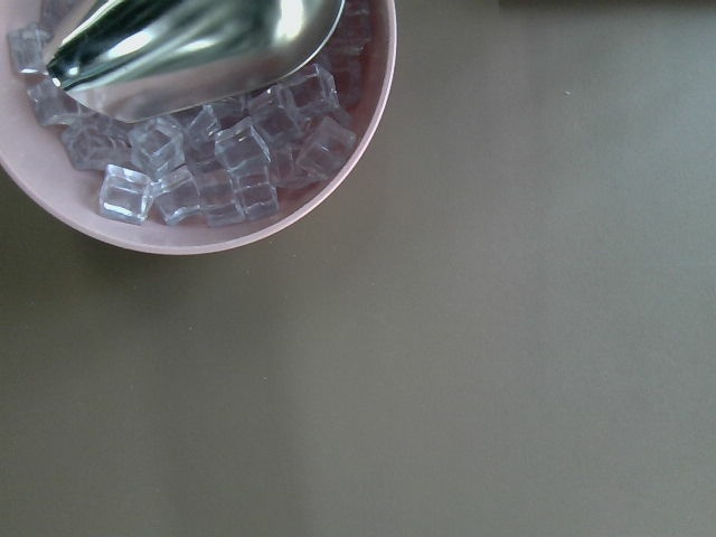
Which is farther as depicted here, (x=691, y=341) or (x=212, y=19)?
(x=691, y=341)

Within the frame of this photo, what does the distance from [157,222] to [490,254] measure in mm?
203

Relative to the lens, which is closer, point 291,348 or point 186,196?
point 186,196

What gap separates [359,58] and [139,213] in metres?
0.144

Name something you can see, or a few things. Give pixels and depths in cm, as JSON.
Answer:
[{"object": "metal scoop", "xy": [191, 45], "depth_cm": 24.0}]

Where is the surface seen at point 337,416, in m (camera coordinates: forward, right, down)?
(0.338, -0.014, 0.098)

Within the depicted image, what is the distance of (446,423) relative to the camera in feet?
1.113

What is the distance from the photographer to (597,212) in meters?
0.336

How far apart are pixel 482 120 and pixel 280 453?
25.3 cm

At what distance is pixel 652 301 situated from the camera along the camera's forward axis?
0.338 metres

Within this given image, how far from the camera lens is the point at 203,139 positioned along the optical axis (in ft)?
0.897

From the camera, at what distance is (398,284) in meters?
0.336

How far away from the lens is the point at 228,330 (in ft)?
1.100

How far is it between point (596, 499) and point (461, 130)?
259mm

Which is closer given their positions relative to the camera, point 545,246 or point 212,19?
point 212,19

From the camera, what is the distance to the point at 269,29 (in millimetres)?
235

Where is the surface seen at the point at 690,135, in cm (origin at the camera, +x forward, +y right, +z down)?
(33.5, 21.5, -8.5)

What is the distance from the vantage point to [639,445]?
1.119 ft
